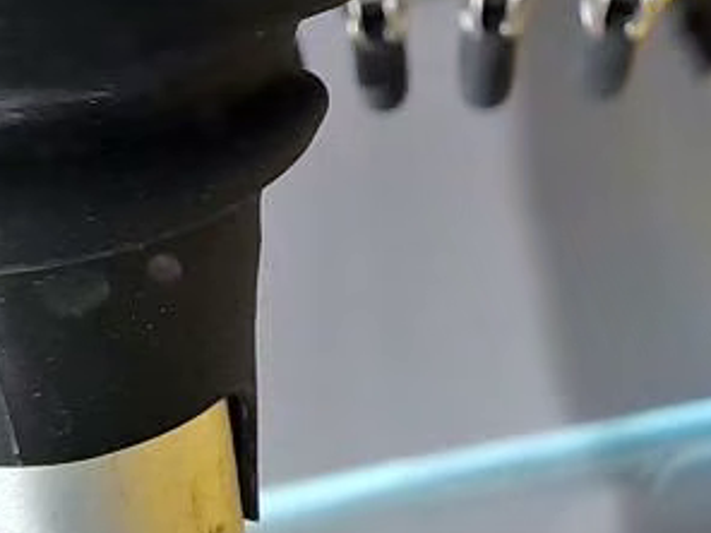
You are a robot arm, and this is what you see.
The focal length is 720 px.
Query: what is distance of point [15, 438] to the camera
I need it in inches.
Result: 3in from the camera.
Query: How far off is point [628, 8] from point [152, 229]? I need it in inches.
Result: roughly 5in
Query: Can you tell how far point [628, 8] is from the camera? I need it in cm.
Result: 16cm from the camera.
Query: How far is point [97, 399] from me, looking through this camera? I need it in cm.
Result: 8cm.
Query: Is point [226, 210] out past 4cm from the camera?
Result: yes
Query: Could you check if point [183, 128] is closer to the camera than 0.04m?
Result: no
